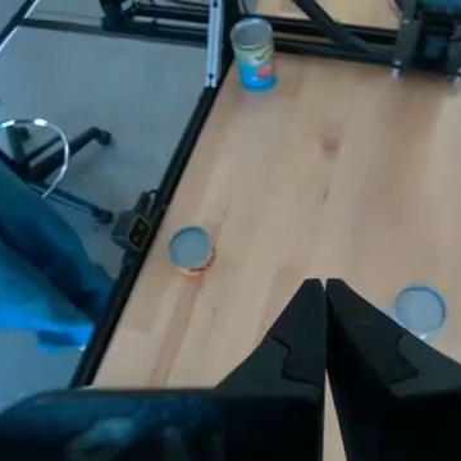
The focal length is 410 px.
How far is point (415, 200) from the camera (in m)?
0.615
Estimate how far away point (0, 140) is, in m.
1.726
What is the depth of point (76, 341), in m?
1.188
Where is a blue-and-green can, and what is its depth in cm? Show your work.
Pixel: (252, 36)
Opposite edges: (236, 56), (273, 52)
Apparent span = √((273 - 236)² + (56 - 52)²) = 37 px
Physical span ≈ 6.1 cm
Distance = focal length × physical span / apparent span = 410 × 6.1 / 37 = 67.6 cm
